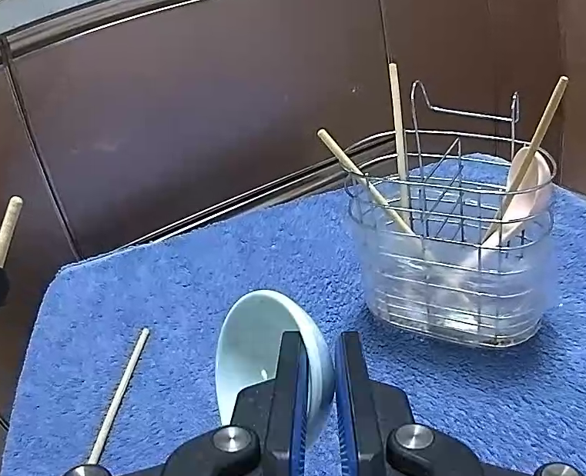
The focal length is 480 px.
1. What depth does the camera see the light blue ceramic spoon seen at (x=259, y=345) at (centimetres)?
13.1 cm
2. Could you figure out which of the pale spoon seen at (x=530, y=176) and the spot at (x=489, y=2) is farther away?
The spot at (x=489, y=2)
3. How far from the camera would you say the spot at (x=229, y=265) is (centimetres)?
48.0 cm
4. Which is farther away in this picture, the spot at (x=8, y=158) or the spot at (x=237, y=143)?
The spot at (x=237, y=143)
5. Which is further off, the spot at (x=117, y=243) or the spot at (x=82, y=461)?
The spot at (x=117, y=243)
